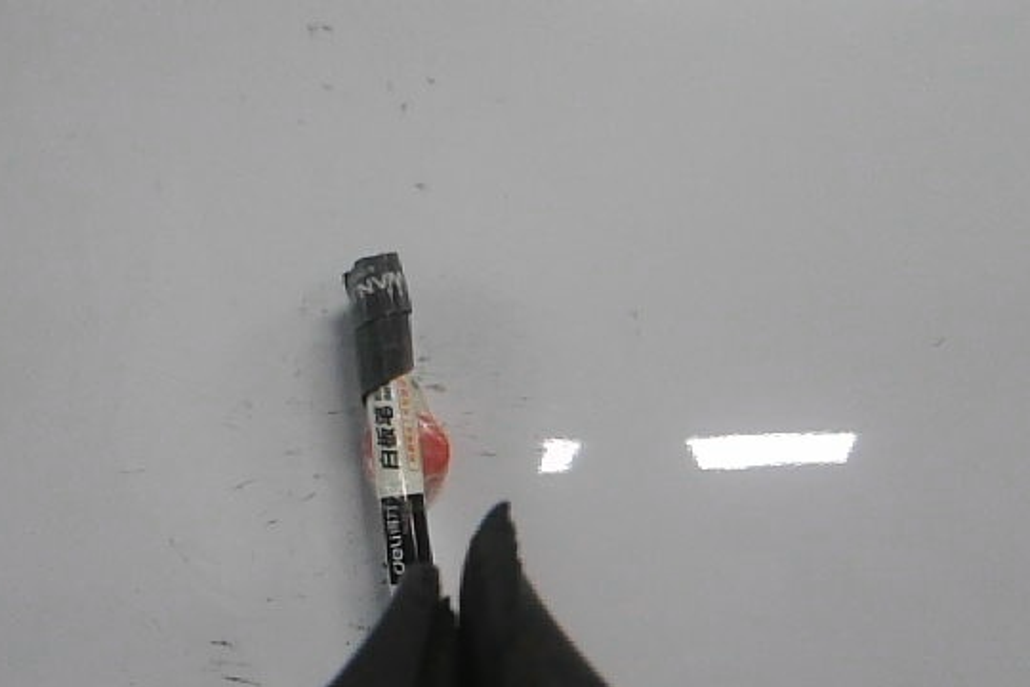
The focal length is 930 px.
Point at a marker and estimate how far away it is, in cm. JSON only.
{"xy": [378, 294], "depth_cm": 30.7}
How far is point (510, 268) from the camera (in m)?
0.34
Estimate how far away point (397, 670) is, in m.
0.09
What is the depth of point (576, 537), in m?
0.32
